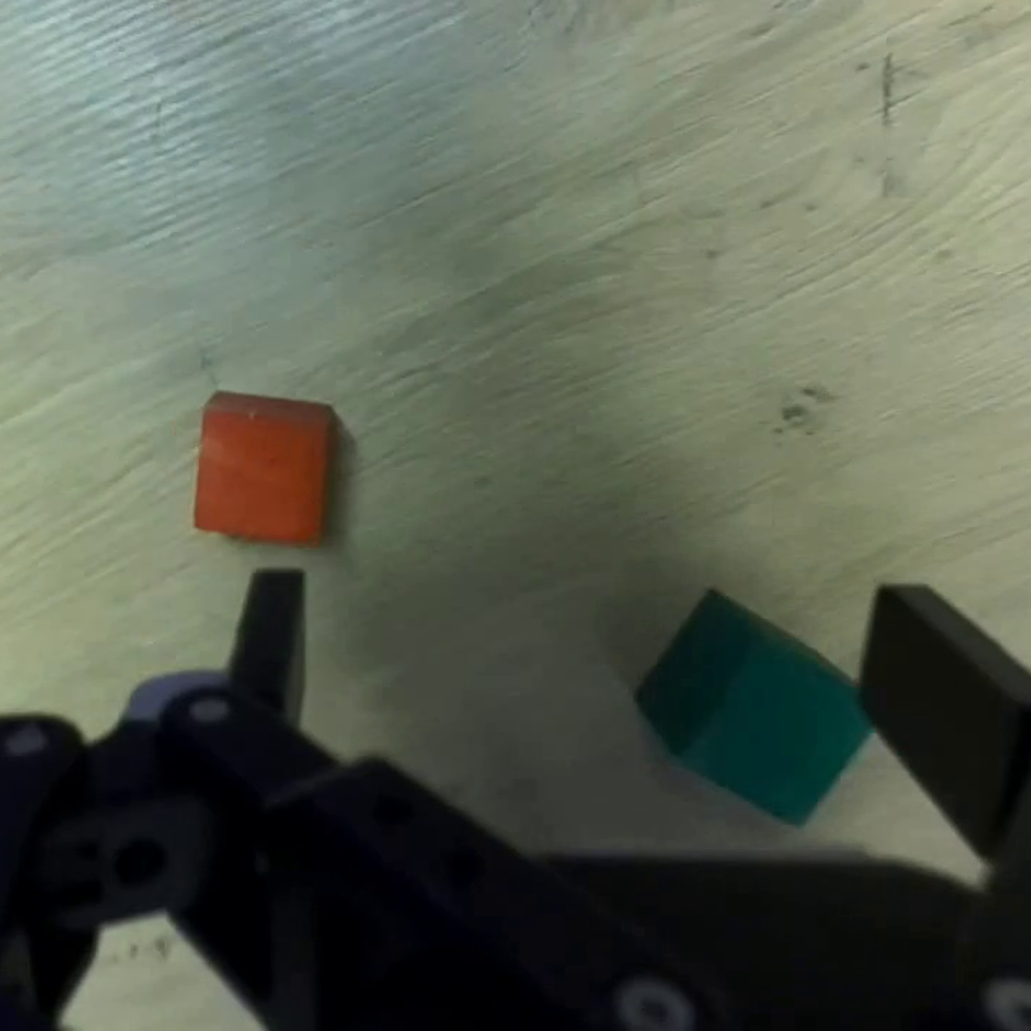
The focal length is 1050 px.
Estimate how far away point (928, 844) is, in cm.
40.7
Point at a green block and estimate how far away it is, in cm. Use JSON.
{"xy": [756, 708], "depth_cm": 33.0}
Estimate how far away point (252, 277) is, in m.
0.34
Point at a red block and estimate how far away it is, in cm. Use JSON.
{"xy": [262, 468], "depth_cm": 32.3}
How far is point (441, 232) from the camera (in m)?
0.34
